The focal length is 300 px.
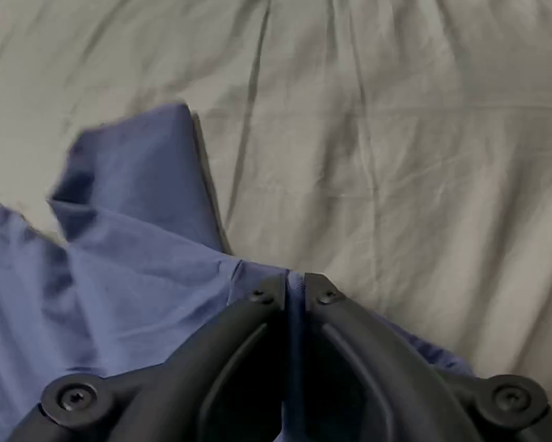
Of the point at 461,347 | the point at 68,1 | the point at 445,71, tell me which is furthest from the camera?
the point at 68,1

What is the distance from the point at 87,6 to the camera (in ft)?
0.896

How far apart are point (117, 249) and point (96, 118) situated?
113 mm

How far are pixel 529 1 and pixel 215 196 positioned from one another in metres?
0.368

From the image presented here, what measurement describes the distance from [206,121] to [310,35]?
0.340ft

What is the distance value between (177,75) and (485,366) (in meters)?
0.263

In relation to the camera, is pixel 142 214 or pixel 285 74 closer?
pixel 142 214

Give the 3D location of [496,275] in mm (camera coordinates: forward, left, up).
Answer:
(126, -110, -34)

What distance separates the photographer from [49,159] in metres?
0.191

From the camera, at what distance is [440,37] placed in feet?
0.577

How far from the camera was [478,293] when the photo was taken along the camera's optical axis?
0.413 feet

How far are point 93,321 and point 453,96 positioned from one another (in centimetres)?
25.5

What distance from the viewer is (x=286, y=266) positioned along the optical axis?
14.7 cm

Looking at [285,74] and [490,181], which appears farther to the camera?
[285,74]

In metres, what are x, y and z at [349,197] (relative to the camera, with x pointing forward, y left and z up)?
(0.152, -0.038, 0.012)

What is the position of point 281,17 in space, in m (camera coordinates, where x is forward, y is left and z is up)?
(0.203, -0.003, 0.162)

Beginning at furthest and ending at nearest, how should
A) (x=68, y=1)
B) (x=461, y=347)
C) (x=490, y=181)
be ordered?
(x=68, y=1)
(x=490, y=181)
(x=461, y=347)

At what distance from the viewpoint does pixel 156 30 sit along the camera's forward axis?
22.2 centimetres

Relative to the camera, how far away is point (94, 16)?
25.8 cm

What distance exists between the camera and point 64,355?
0.137 metres

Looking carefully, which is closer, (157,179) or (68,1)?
(157,179)

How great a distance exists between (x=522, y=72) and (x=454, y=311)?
18.5 centimetres

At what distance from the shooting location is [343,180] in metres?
0.155
